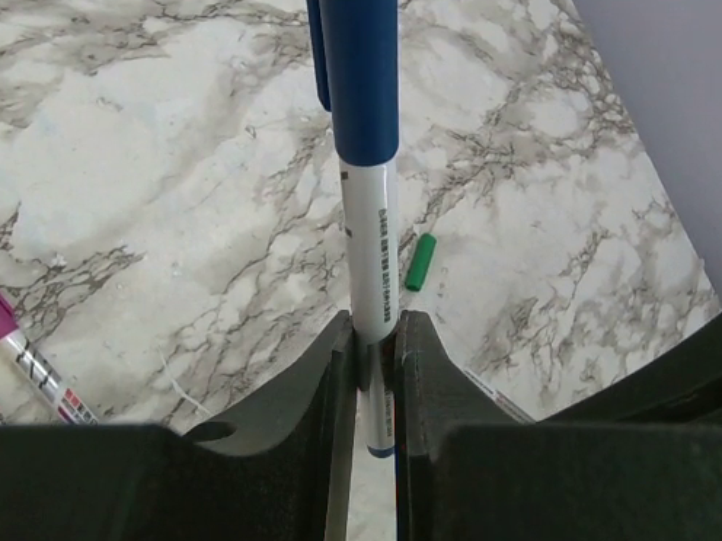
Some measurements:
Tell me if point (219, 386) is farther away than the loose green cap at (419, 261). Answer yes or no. No.
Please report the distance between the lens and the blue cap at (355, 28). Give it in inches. 3.1in.
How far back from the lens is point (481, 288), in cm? 43.0cm.
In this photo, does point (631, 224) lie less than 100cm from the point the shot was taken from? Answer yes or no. Yes.
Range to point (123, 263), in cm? 29.4cm.
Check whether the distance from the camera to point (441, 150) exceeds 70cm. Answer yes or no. No.
